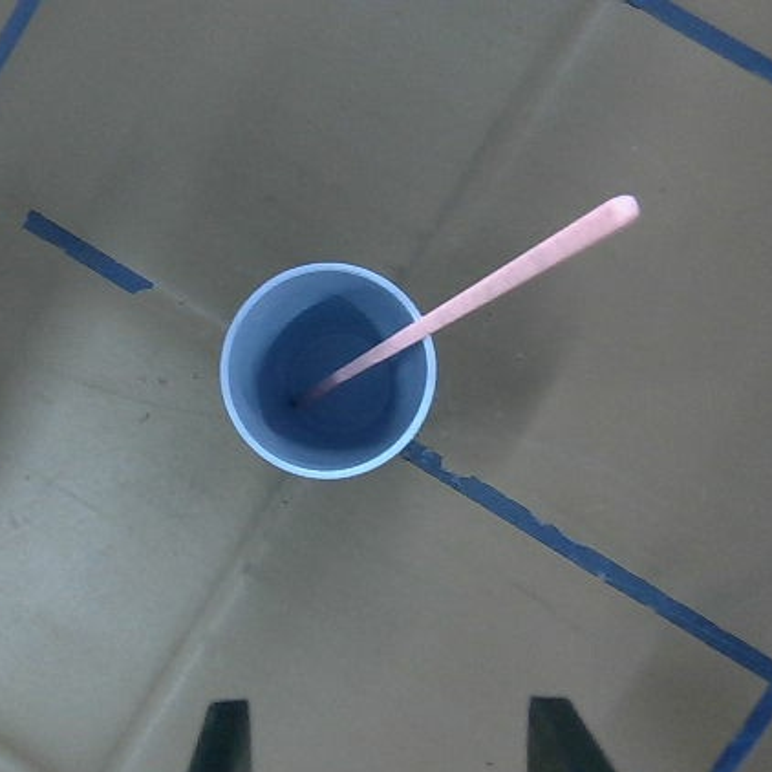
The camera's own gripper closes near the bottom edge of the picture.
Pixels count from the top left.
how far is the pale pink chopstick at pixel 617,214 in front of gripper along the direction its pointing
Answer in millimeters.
57
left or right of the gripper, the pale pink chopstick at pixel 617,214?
right
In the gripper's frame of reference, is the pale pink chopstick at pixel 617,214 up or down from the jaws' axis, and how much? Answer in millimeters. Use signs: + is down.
-109
